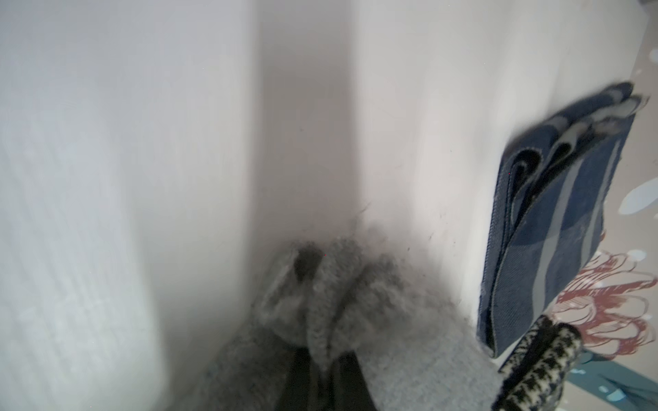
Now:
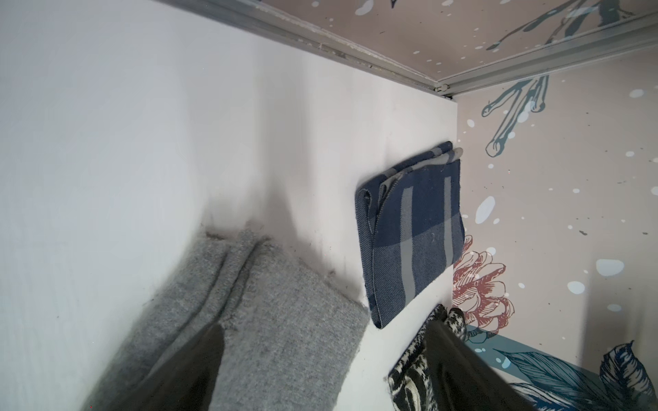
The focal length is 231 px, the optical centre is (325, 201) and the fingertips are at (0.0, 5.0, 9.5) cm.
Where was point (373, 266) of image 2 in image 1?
[499, 272]
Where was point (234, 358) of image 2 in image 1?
out of view
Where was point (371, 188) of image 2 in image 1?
[545, 147]
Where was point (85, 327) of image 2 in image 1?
out of view
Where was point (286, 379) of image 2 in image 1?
out of view
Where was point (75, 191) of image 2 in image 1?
out of view
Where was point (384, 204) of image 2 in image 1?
[549, 179]
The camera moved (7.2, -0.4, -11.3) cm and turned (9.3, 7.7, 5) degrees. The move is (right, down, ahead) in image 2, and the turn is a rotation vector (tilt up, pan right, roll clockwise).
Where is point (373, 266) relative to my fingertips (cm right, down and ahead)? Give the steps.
Match in image 1: (499, 272)
Lens distortion: small
With the camera's turn undone = (499, 272) rotated by (-9.3, -7.7, -5) degrees = (469, 293)
Parallax in x = 469 - 373 = 96 px
Pixels from centre = 469 - 325 = 144 px
Depth = (focal length × move right - pixels from centre × move ahead) / parallax = (231 × 7.2 - 144 × (-11.3)) / 96 = (1663.2 - (-1627.2)) / 96 = 3290.4 / 96 = 34.3 cm
Right of the camera ≈ 7.1 cm
Down from the camera ≈ 9.2 cm
From the fingertips = (right, down, depth) - fingertips = (7.1, 9.2, 34.3) - (0.0, 5.0, 9.5) = (7.1, 4.2, 24.8) cm
Between the fingers? no
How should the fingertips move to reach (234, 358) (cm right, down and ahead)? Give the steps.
Match in image 1: out of view, so can't triangulate
Estimated depth ≈ 18.7 cm
Right of the camera ≈ -7.4 cm
Down from the camera ≈ 12.0 cm
From the fingertips = (right, down, depth) - fingertips = (-7.4, 12.0, 18.7) - (0.0, 5.0, 9.5) = (-7.4, 7.0, 9.2) cm
Between the fingers? no
